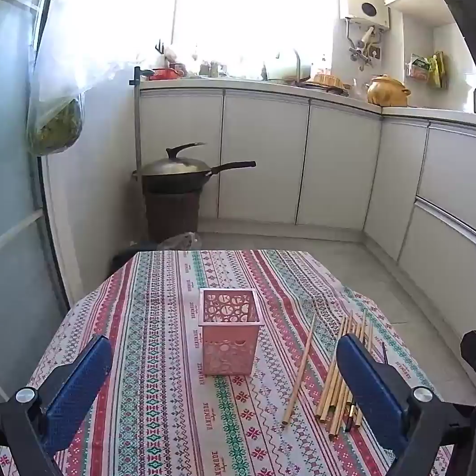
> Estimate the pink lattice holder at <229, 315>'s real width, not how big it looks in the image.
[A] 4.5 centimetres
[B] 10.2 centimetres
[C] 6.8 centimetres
[C] 6.8 centimetres
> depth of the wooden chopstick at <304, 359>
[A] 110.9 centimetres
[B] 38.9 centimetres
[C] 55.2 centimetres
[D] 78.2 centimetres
[B] 38.9 centimetres
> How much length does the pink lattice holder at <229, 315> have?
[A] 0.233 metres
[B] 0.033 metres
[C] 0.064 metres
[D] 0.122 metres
[D] 0.122 metres
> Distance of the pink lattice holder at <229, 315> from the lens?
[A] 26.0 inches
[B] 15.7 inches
[B] 15.7 inches
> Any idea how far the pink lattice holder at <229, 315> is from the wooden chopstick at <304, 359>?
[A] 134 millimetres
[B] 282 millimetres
[A] 134 millimetres
